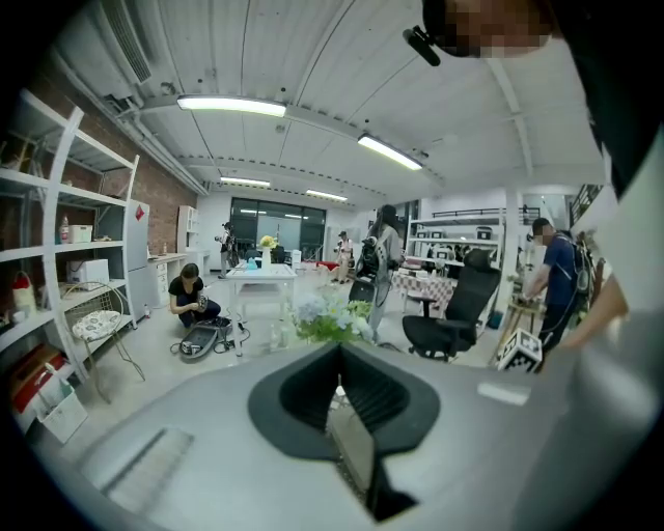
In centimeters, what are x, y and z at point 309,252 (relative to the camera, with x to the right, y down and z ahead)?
(-89.3, -41.9, 523.7)

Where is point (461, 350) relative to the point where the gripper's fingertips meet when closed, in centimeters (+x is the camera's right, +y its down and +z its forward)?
(91.9, 58.0, 78.0)

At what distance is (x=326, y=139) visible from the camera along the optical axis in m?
2.257

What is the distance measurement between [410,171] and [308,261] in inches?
157.70

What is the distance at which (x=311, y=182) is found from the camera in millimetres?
3727

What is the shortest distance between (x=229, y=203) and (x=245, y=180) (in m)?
1.513

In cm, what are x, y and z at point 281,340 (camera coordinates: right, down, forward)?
(-56.1, 78.6, 147.5)

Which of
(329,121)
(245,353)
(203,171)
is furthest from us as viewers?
(203,171)

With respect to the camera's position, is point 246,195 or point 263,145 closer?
point 263,145

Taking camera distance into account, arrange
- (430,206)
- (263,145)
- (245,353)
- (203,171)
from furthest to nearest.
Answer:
1. (430,206)
2. (203,171)
3. (263,145)
4. (245,353)

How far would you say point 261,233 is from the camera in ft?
15.454

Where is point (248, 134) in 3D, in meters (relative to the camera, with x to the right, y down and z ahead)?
(-1.495, -2.236, 1.998)

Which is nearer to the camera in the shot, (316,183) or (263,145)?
(263,145)

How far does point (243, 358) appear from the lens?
48.58 inches

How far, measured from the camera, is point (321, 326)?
30.4 centimetres

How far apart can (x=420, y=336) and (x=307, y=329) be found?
1060mm

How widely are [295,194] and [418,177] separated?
359.3cm

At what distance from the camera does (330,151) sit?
2.651 meters

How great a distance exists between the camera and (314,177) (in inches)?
145.07

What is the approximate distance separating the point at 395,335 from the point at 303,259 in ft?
13.185

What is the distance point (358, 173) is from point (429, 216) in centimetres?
390.4

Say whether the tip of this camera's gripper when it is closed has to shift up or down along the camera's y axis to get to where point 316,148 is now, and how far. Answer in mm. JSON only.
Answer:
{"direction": "up", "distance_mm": 2263}

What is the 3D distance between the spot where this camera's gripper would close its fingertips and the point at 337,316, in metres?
0.195

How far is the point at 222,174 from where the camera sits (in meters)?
3.371

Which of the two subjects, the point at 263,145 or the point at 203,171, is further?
the point at 203,171

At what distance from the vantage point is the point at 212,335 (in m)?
1.305

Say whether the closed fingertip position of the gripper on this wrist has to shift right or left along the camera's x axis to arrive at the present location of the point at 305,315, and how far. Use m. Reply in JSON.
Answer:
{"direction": "left", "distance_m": 0.070}
